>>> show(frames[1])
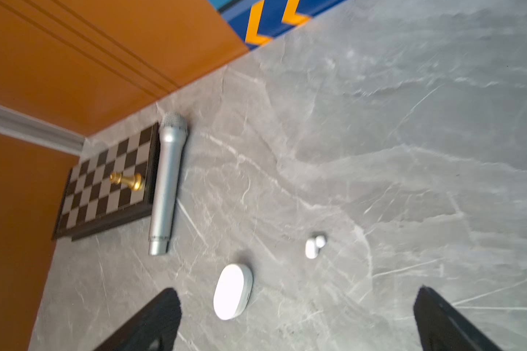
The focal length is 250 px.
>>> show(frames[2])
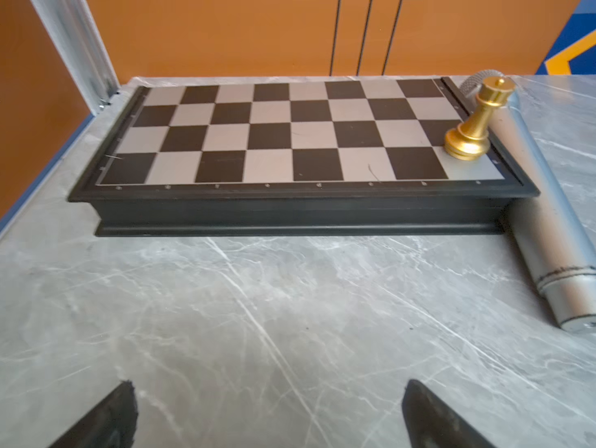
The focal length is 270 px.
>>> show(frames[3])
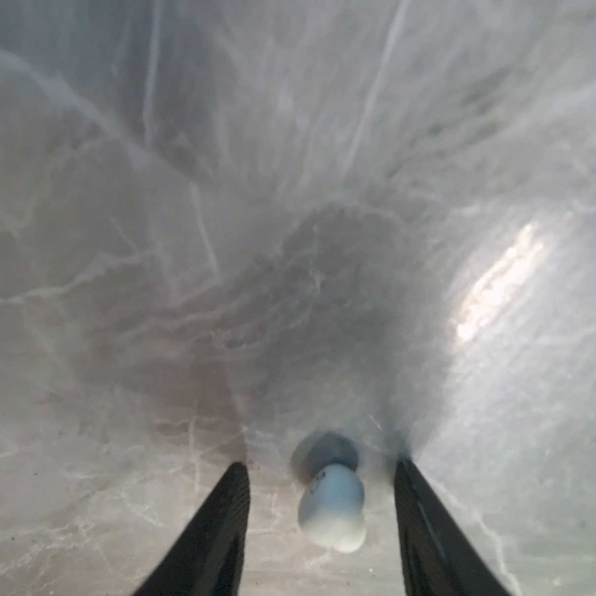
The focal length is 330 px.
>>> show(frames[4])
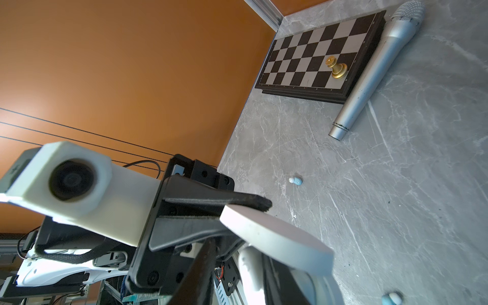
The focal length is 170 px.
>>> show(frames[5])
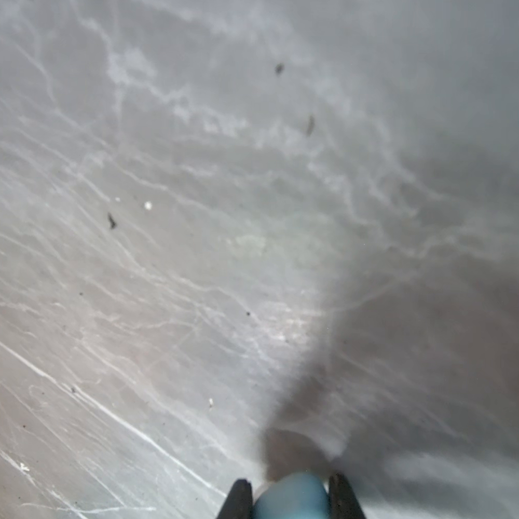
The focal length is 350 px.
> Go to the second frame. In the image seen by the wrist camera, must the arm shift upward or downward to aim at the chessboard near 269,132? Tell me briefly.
Looks like up.
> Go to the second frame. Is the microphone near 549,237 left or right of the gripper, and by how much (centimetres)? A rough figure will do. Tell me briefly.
My estimate is 17 centimeters to the right.
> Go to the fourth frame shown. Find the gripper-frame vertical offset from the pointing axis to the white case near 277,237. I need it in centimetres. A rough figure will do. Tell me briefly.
That's 3 centimeters up, gripper frame.
